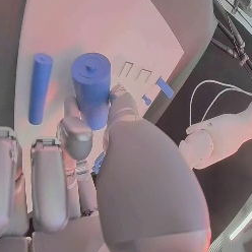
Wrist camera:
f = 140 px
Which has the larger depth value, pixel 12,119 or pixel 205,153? Pixel 205,153
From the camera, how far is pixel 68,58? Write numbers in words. Four inches
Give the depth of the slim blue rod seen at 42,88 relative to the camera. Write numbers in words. Three inches
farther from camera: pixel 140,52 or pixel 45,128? Pixel 140,52
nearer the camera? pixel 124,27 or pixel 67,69 Pixel 67,69
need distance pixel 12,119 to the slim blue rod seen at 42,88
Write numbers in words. Two inches
